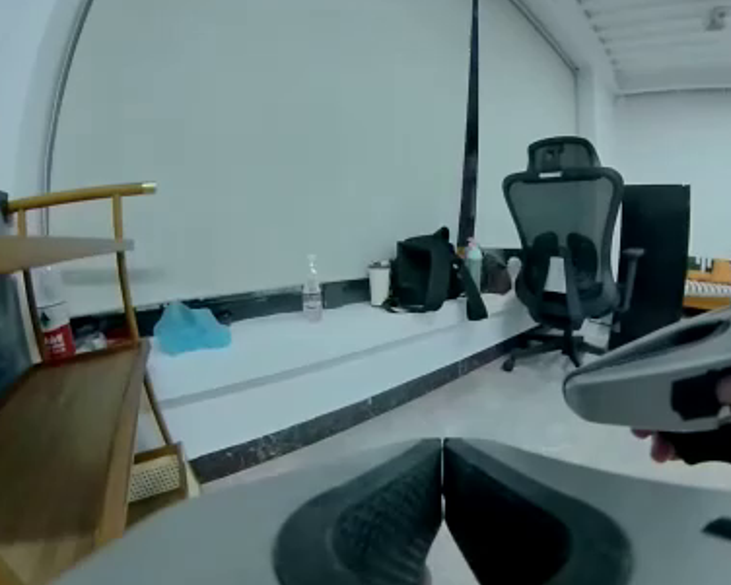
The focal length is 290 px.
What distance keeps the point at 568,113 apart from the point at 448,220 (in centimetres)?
210.6

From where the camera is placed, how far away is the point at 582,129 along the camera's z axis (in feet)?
7.189

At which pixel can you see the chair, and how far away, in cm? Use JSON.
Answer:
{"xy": [566, 230], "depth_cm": 104.7}

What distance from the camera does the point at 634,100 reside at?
2262 mm

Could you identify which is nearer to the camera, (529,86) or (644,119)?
(529,86)

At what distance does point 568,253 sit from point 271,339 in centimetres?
119.3

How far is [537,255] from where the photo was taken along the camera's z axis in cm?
118.6

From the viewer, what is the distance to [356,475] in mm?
81

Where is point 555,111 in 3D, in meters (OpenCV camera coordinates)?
(1.573, -1.616, 1.945)

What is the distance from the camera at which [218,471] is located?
796 mm

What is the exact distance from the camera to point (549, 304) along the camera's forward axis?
114.4cm

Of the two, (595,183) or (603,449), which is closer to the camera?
(603,449)

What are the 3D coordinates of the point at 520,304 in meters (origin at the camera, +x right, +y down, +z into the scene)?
(0.921, 0.074, 1.590)

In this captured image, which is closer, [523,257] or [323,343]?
[323,343]

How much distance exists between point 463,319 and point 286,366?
800 millimetres

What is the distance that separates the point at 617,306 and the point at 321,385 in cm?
128.6

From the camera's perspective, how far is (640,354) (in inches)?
4.17

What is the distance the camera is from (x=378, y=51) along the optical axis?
105.8 centimetres
